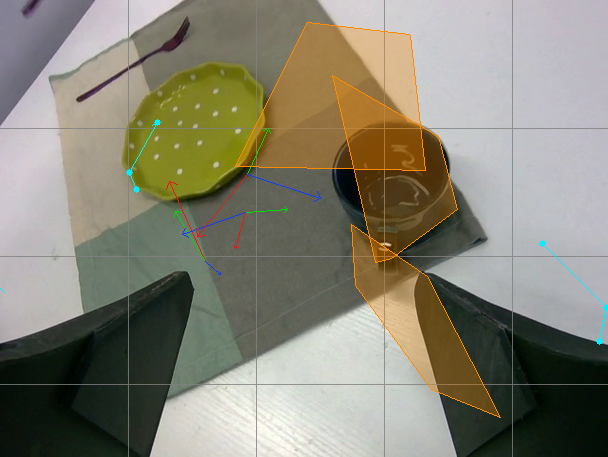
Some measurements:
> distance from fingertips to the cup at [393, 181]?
9.4 inches.
